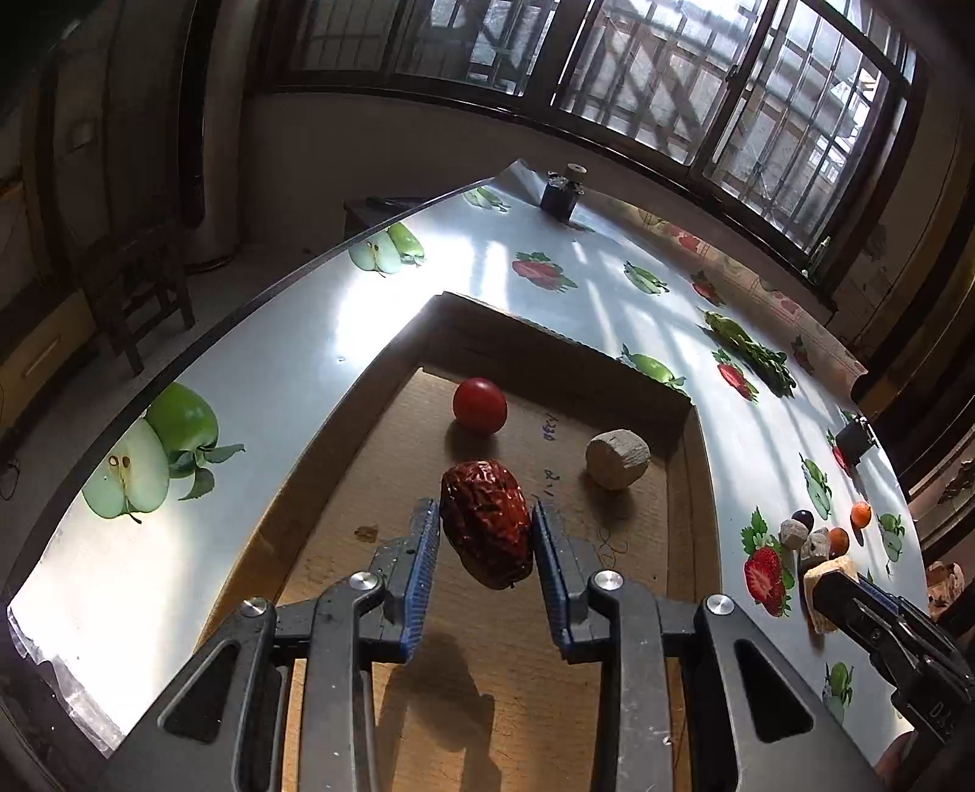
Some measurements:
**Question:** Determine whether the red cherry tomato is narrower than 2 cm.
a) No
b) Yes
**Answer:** a)

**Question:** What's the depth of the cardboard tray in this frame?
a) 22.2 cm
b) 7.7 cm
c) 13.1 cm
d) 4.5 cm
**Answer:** a)

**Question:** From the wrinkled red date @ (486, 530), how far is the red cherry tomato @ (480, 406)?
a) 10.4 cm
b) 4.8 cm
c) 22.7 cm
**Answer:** a)

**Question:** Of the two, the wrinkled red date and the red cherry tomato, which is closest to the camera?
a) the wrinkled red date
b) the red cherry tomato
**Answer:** a)

